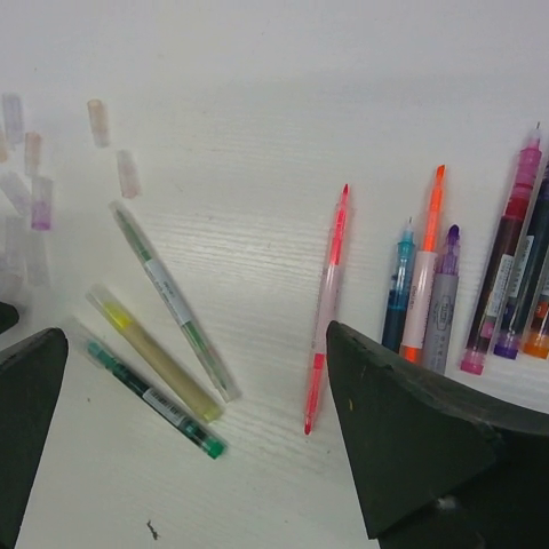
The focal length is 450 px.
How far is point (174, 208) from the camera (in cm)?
29.4
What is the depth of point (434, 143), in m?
0.234
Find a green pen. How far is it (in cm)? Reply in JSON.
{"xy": [166, 286], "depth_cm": 28.5}
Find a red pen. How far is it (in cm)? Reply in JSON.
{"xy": [334, 271], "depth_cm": 24.8}
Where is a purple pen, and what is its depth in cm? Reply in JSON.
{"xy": [438, 332], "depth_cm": 21.8}
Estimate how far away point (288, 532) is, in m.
0.245
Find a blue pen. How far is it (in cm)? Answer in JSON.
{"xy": [397, 305], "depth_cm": 22.8}
